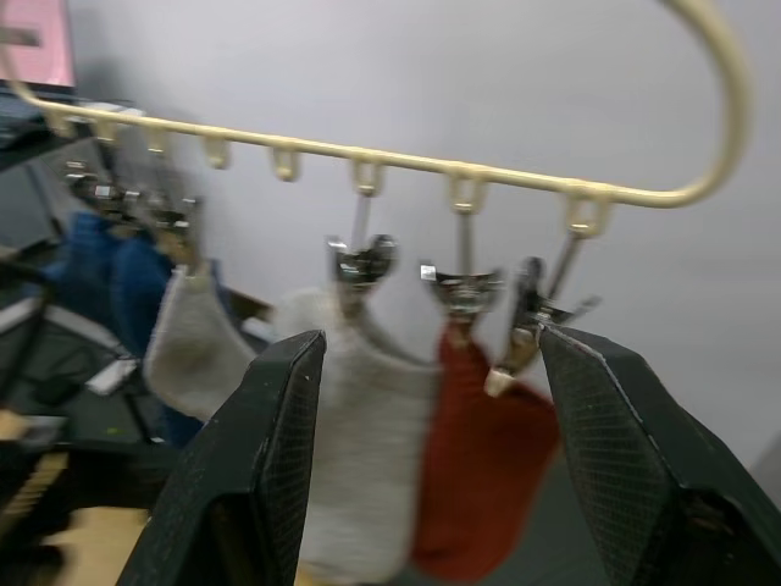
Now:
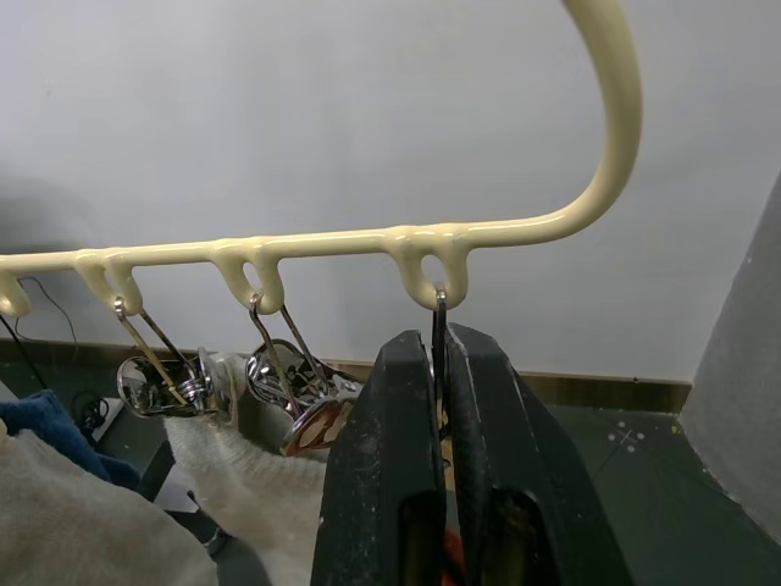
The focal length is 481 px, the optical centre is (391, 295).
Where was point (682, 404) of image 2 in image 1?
hidden
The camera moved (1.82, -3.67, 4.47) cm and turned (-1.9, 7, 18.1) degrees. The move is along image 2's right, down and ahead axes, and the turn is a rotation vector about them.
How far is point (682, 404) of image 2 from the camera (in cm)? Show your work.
Same point in image 1: hidden, so can't triangulate
Depth ≈ 95.7 cm
